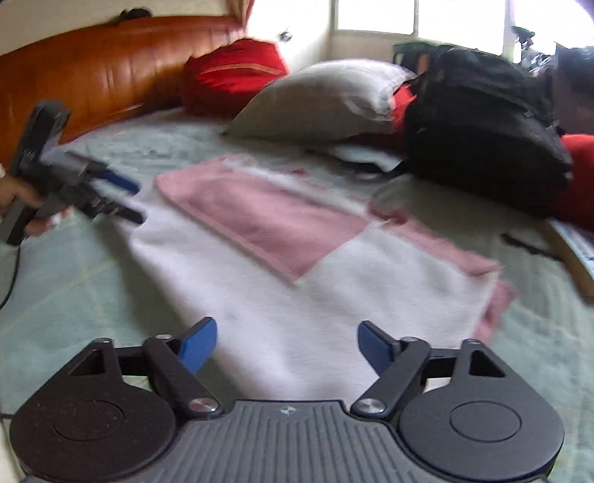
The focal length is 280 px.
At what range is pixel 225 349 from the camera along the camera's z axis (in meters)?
0.183

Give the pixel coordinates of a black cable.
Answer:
[16, 273]

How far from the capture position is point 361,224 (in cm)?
30.0

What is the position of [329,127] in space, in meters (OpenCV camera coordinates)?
(0.074, -0.258, 0.603)

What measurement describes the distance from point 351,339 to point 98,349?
6.36 inches

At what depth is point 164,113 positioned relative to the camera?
3.718ft

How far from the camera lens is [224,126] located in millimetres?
819

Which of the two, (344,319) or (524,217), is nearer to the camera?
(344,319)

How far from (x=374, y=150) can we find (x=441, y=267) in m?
0.445

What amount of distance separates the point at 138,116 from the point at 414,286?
1.447m

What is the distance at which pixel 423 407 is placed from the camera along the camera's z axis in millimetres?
52

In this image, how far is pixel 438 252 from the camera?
0.880 feet

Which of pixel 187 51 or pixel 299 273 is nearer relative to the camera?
pixel 299 273

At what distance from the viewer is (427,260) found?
0.255 metres

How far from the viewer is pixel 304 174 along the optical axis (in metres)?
0.459

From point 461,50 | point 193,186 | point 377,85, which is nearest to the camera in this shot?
point 193,186

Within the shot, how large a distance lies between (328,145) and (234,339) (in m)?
0.536

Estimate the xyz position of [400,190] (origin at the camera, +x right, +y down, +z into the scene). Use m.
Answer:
(0.171, -0.086, 0.442)

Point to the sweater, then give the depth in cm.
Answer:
(298, 293), 22.9 cm

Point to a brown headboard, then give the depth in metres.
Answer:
(100,69), 0.888 metres
